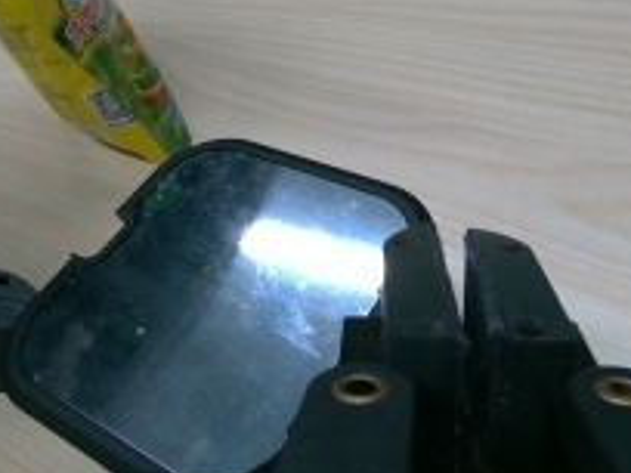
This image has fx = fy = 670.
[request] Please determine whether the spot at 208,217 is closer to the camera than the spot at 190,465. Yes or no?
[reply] no
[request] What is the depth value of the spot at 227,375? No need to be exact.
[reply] 11 cm
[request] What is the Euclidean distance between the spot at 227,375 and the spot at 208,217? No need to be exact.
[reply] 4 cm
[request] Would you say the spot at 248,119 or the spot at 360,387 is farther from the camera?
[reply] the spot at 248,119
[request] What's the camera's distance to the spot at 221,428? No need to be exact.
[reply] 10 cm
